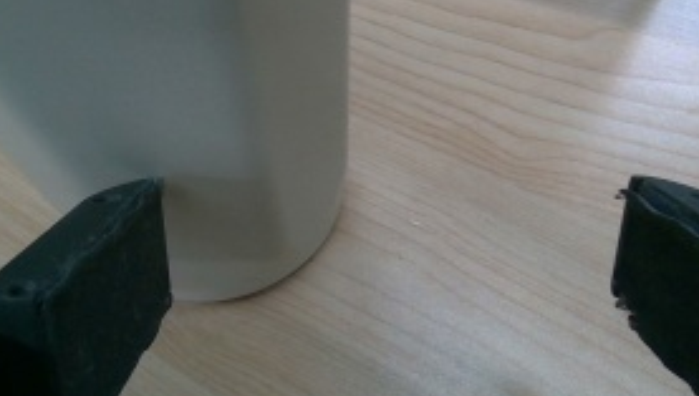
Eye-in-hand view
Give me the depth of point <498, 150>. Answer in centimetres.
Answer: About 17.0 centimetres.
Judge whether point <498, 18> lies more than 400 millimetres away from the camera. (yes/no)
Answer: No.
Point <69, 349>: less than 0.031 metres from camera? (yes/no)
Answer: No.
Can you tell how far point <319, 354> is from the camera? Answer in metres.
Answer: About 0.136 metres.
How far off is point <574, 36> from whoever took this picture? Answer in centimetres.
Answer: About 19.8 centimetres.
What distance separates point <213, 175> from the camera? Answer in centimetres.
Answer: About 10.5 centimetres.
